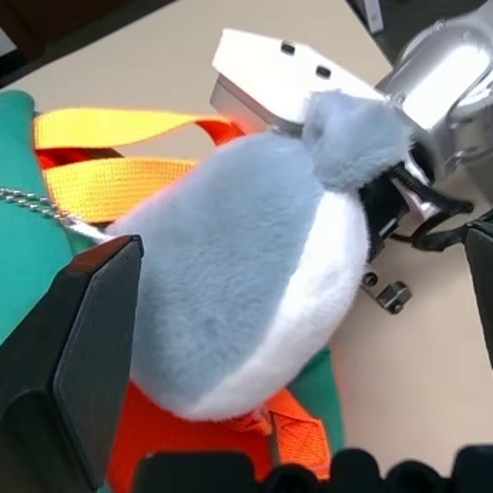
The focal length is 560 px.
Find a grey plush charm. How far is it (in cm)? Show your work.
Location: (235, 284)
Edges: (206, 161), (332, 334)
Size in the image = √((332 − 206)² + (334 − 161)²) = 214 px
Actual size ≈ 5.9 cm
Depth = focal length × actual size ÷ size in the image = 560 × 5.9 ÷ 214 = 15.4 cm
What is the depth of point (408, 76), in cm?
25.4
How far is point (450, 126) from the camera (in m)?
0.247
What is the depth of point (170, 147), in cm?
53.9
